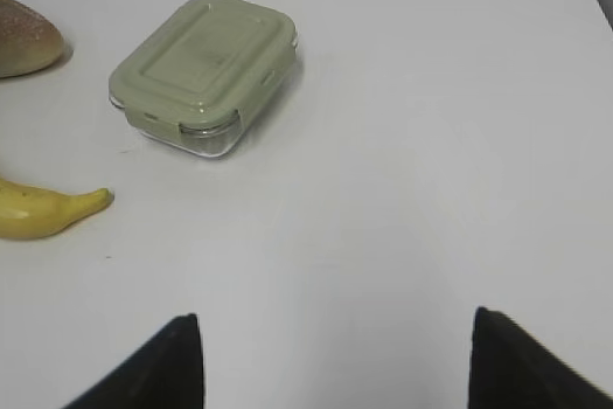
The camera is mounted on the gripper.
Input: How far apart are the jaw tips and the lunch box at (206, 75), in meters? Reply in plain English.
Output: Distance from the claw tips to the lunch box is estimated at 0.345 meters.
